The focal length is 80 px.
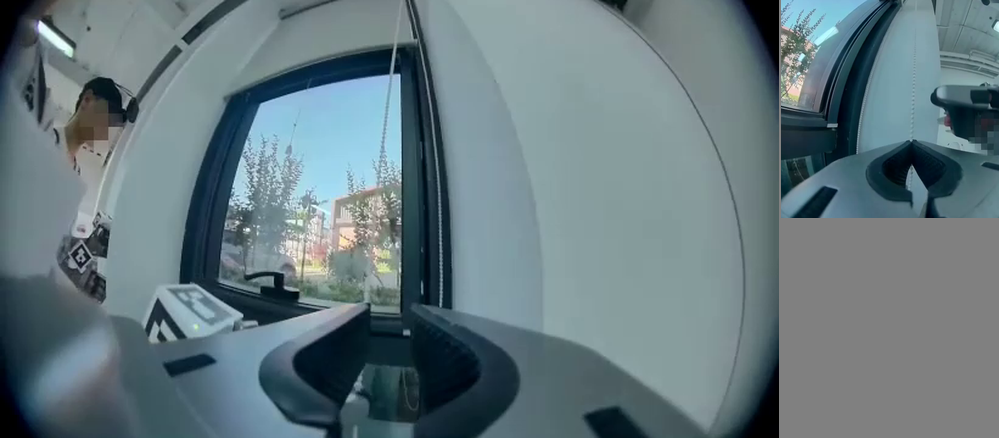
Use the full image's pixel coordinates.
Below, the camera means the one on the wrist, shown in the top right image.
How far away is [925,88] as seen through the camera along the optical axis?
187mm

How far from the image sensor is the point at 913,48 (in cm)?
22.4

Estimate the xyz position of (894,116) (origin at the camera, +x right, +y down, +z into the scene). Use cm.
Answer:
(1.1, 2.1, 21.4)

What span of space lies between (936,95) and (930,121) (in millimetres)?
95

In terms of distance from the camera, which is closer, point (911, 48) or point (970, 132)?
point (970, 132)

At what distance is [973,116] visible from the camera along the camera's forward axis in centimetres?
8.0

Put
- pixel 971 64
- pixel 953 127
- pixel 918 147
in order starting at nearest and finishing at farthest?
pixel 918 147 → pixel 953 127 → pixel 971 64

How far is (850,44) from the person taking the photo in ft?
0.680

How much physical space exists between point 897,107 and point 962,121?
6.07 inches

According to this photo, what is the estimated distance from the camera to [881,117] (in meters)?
0.223

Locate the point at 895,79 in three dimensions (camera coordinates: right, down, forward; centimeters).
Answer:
(1.4, -8.6, 22.8)

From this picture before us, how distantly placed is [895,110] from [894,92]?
53mm

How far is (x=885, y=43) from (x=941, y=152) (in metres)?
0.378

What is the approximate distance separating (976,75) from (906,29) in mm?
2323

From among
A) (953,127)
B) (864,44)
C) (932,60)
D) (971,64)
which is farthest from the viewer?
(971,64)

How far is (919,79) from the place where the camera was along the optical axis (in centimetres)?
19.7

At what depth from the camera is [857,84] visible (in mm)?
229

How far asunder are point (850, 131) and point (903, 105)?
0.159 m

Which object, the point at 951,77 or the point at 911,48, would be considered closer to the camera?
the point at 911,48

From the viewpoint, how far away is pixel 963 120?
0.093 meters

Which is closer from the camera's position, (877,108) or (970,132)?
(970,132)

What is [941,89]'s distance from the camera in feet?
0.315

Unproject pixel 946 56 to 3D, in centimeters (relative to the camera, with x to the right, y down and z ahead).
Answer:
(110.2, -109.1, 115.0)
